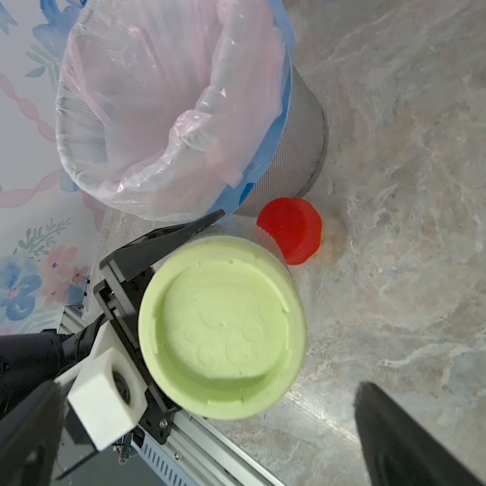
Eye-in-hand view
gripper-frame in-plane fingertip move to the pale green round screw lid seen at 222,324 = 0.3 centimetres right; 2.5 centimetres down.
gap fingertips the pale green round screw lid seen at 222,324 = 5.9 centimetres.
